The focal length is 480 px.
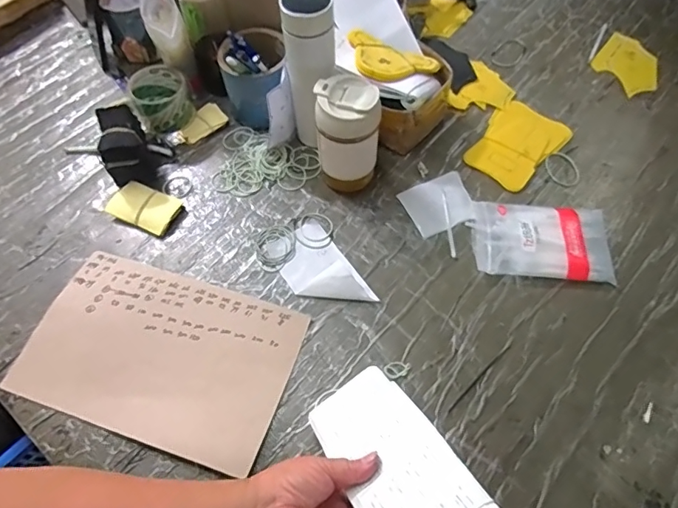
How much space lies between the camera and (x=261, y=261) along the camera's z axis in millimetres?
644

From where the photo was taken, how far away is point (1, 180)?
2.329 feet

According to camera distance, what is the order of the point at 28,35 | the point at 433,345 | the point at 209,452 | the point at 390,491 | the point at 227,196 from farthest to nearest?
the point at 28,35 > the point at 227,196 > the point at 433,345 > the point at 209,452 > the point at 390,491

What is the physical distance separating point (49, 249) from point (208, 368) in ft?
0.96

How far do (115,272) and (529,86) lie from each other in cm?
69.3

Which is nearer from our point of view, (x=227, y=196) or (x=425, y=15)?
(x=227, y=196)

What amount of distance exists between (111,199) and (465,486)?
0.58 m

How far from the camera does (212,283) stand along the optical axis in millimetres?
628

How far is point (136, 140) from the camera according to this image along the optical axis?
0.66 metres

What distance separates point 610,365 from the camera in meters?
0.56

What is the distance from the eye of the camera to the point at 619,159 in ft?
2.32

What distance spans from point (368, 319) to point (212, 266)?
8.73 inches

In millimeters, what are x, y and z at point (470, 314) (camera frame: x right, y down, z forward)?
(167, 77, 604)

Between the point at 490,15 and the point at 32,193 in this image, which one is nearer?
the point at 32,193

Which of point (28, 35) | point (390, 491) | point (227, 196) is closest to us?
point (390, 491)

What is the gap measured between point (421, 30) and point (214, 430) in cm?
72.9

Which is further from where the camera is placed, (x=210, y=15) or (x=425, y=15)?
(x=425, y=15)

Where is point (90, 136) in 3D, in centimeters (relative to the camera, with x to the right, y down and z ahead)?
(-38.6, -18.2, 74.1)

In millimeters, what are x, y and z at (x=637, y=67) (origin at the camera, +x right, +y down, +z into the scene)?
(492, -308, 787)

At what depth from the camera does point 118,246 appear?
0.66 m

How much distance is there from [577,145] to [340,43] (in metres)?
0.39

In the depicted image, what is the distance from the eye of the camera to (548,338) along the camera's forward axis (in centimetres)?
58.6

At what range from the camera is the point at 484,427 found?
1.760 feet
